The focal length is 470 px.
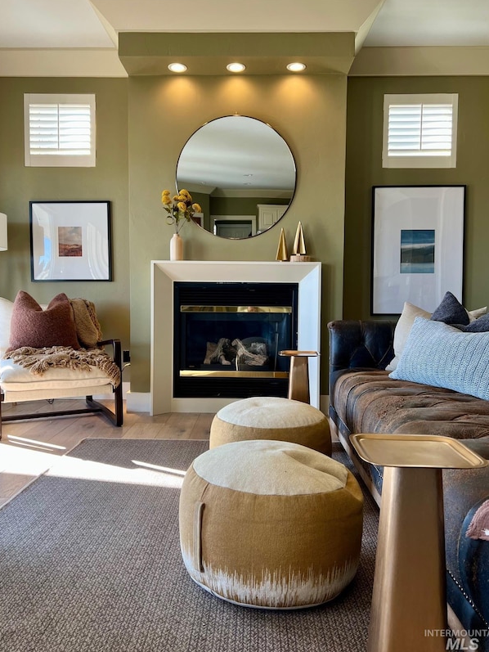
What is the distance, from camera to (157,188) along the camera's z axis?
12.1ft

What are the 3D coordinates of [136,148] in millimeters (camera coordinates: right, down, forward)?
(-843, -1381, 3658)

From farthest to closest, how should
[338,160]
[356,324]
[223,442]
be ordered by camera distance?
[338,160], [356,324], [223,442]

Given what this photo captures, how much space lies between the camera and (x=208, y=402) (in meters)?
3.77

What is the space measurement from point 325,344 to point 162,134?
82.3 inches

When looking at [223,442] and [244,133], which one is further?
[244,133]

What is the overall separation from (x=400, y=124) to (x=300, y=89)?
929 mm

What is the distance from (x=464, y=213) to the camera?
3.92 metres

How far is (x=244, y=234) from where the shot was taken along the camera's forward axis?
3.76 meters

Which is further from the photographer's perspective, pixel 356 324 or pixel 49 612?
pixel 356 324

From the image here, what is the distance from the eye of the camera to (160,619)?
1326 mm

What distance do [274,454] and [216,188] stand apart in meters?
2.72

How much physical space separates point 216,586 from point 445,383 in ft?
4.49

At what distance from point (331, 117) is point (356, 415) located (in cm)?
247

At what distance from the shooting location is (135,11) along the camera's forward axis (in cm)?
318

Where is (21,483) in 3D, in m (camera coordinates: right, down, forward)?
(-1.08, 0.76, 2.29)

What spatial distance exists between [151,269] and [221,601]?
261 cm

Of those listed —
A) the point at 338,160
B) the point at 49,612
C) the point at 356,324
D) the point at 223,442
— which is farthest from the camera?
the point at 338,160

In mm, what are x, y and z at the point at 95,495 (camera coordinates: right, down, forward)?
(-678, 768, 2154)

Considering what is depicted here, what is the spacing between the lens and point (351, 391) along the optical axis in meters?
2.40

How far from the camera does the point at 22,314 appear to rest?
3384 millimetres

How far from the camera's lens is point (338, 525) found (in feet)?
4.33

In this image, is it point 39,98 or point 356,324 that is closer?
point 356,324
